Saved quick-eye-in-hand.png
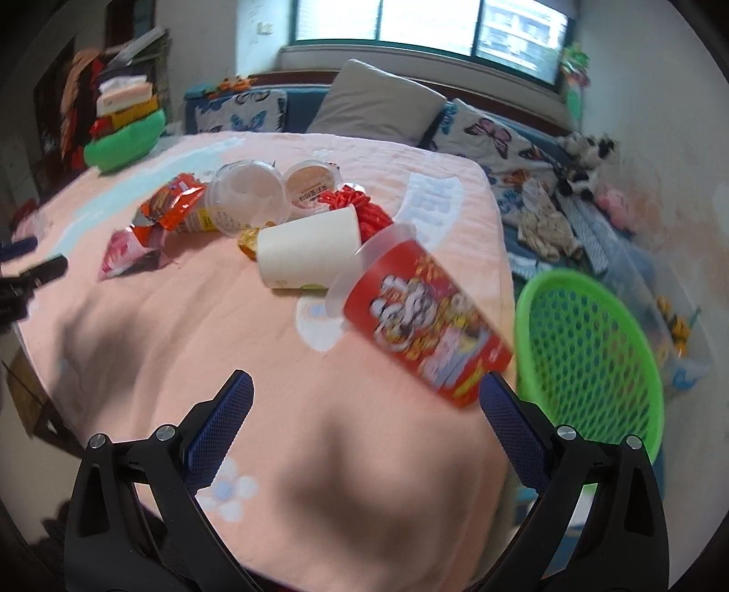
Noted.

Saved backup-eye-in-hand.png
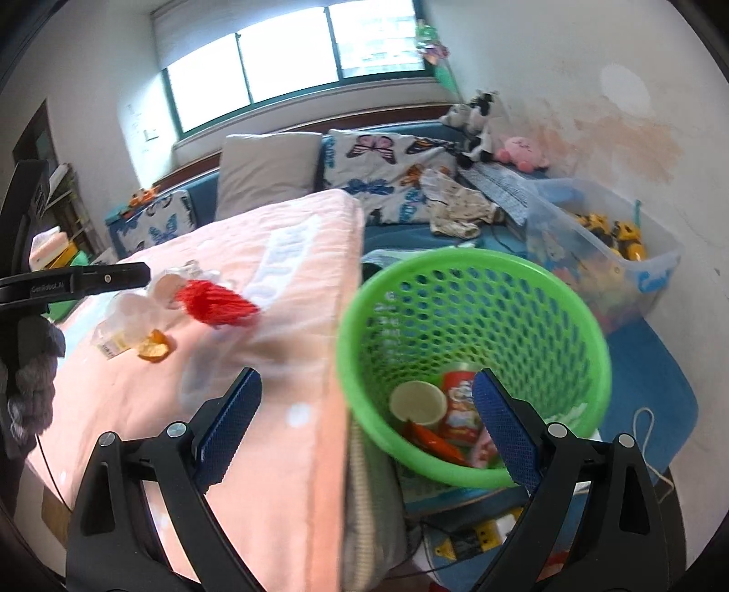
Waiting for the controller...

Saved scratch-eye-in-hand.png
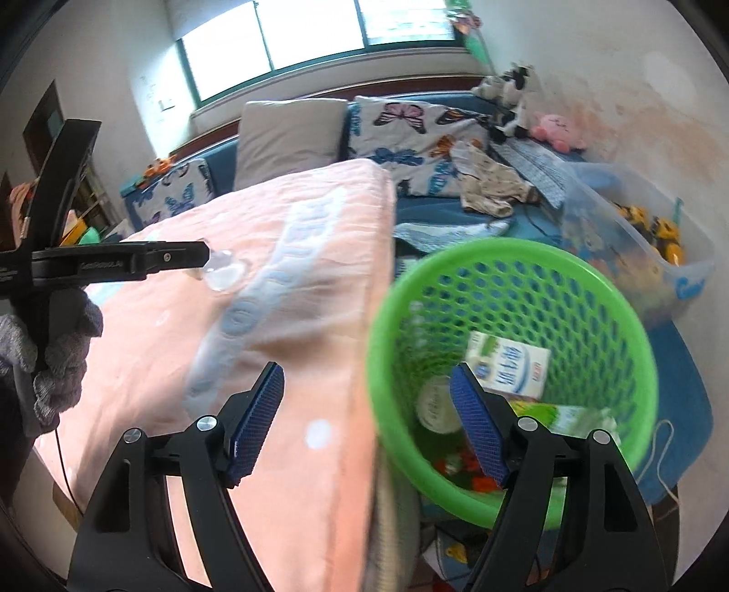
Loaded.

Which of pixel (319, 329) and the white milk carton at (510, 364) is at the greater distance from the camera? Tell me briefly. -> The white milk carton at (510, 364), by depth.
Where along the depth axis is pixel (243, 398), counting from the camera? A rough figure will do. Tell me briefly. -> It's roughly 0.09 m from the lens.
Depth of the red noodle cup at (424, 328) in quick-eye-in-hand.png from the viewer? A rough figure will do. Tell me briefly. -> 0.16 m or so.
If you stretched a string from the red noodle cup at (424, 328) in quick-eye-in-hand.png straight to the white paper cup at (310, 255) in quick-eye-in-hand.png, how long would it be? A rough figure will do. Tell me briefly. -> About 0.11 m.
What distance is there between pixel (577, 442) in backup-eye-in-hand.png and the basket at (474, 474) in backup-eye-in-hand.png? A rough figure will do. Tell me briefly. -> Looks like 0.12 m.
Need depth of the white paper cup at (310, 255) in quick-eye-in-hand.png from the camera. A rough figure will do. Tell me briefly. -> It's roughly 0.21 m from the lens.
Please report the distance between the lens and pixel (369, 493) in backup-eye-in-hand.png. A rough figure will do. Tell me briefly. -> Roughly 0.16 m.
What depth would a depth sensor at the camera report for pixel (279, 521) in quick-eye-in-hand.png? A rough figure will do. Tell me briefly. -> Estimated at 0.12 m.
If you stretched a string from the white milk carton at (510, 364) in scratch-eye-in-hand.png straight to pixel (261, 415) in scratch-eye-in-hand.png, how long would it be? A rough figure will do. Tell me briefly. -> ~0.30 m
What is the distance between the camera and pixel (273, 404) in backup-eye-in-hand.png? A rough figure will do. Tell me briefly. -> I'd say 0.22 m.
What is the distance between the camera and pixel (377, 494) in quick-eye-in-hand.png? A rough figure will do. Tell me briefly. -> Its depth is about 0.14 m.
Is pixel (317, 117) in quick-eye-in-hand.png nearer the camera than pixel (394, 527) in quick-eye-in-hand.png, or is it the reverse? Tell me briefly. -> Pixel (394, 527) in quick-eye-in-hand.png is nearer the lens.
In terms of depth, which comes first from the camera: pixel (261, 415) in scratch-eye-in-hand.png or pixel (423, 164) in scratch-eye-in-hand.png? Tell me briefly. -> Looks like pixel (261, 415) in scratch-eye-in-hand.png.
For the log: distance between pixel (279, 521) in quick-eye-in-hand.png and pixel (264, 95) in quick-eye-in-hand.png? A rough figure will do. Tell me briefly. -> Around 1.56 m, point to point.
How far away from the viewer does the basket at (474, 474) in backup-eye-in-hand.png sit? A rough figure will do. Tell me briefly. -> The basket at (474, 474) in backup-eye-in-hand.png sits about 0.15 m away.
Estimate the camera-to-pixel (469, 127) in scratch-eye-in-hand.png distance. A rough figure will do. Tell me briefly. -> Roughly 0.96 m from the viewpoint.
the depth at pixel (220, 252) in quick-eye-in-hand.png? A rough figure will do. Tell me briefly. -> Somewhere near 0.27 m.
